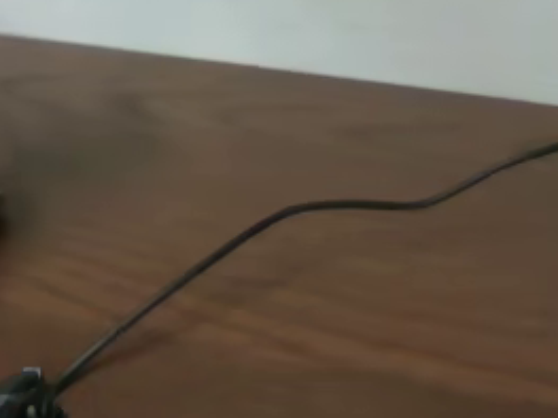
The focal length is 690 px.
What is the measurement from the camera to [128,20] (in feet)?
2.190

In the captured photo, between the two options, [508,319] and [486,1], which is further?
[486,1]

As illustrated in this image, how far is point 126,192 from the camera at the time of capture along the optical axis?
0.474 m

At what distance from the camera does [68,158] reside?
1.685ft

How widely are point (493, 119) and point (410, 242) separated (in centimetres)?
18.6

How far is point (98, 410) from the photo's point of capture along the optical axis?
12.64 inches

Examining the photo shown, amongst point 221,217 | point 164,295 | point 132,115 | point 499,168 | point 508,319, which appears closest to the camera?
point 508,319

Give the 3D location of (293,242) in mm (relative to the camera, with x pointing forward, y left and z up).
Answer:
(415, -11, -20)

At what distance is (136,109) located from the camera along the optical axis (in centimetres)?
57.7

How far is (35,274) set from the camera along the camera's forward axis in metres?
0.405

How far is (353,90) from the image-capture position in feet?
1.957

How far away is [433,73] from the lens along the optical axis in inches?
23.31

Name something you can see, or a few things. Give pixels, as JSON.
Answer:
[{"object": "charger cable", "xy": [416, 204]}]

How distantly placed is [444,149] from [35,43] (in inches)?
17.04

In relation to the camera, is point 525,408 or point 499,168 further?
point 499,168

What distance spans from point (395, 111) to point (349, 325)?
25.4cm

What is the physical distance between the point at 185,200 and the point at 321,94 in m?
0.186

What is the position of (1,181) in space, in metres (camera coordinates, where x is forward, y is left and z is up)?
(0.492, 0.182, 0.019)
